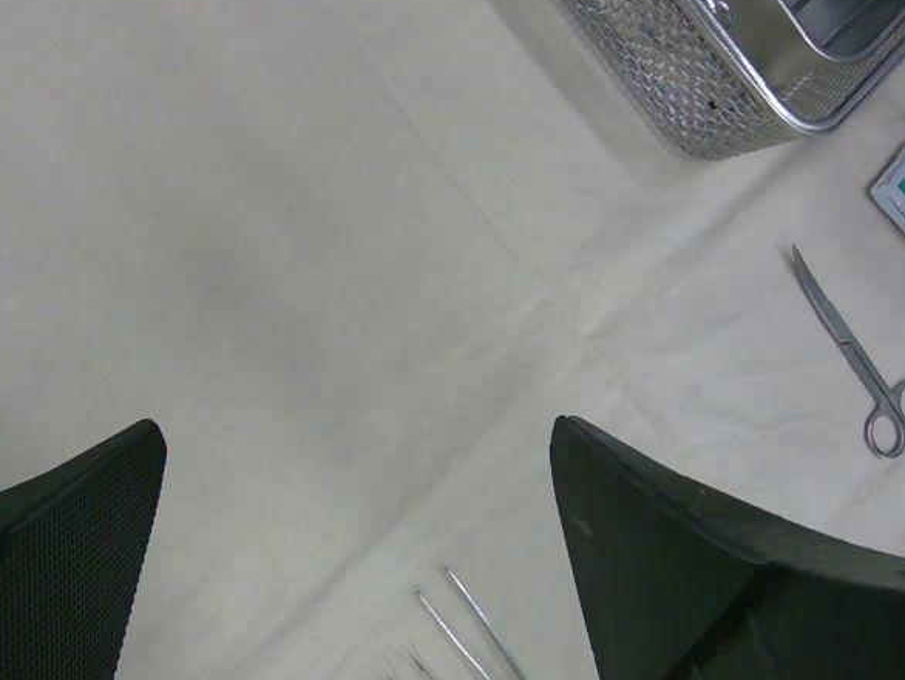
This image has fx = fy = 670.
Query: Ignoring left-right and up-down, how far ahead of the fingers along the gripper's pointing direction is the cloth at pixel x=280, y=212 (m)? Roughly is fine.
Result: 0.16 m ahead.
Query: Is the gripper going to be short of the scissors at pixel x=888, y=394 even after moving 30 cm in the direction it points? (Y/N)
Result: N
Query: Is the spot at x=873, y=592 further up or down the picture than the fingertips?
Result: In the picture, the spot at x=873, y=592 appears further down.
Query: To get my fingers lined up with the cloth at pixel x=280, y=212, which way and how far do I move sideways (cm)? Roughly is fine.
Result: Roughly 3 cm left.
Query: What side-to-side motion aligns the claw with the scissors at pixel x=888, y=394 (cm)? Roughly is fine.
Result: Just about 30 cm right.
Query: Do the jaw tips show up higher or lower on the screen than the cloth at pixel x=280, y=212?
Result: The jaw tips are lower in the camera image.
